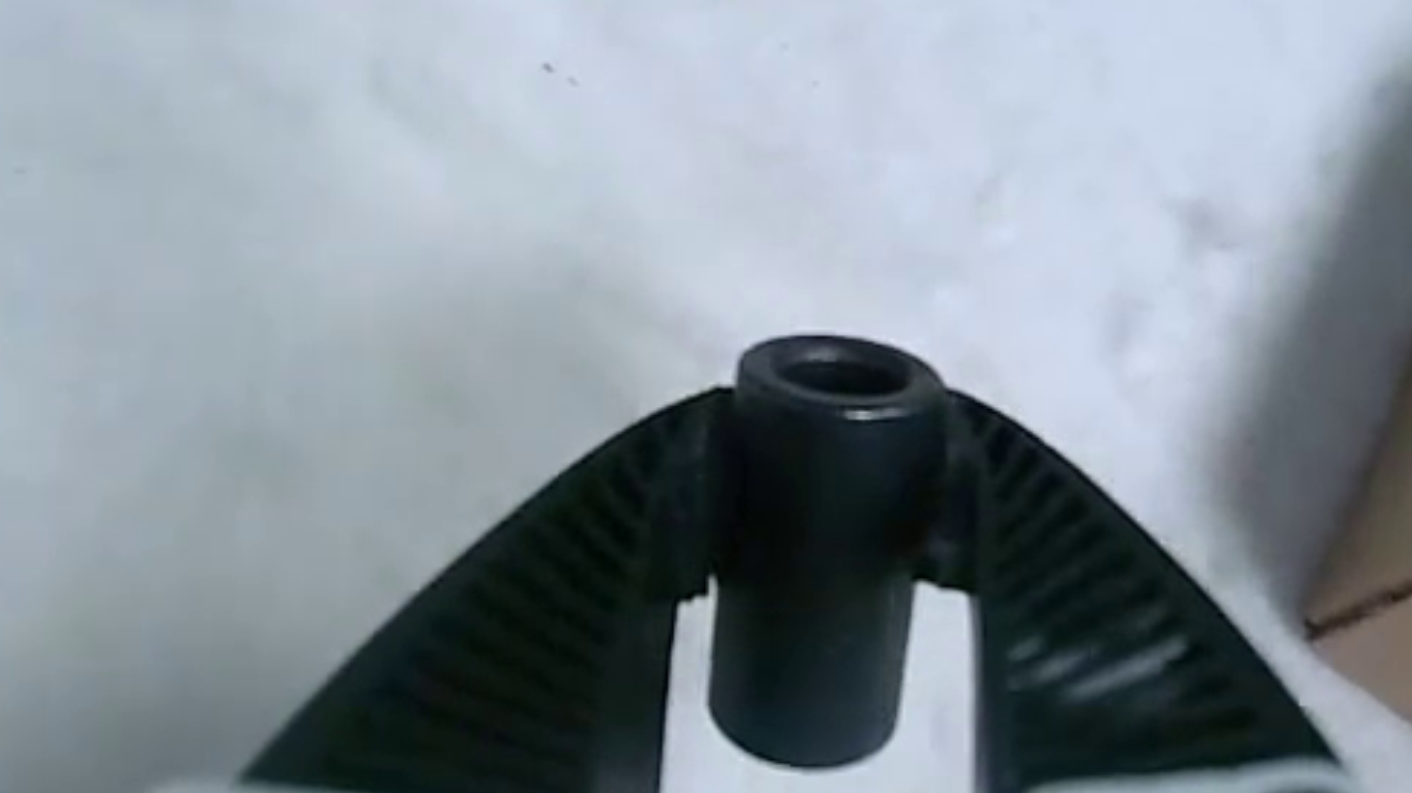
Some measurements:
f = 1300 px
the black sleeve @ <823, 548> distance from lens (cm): 12.0
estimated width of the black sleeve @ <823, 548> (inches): 0.8
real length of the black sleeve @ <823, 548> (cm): 4.2
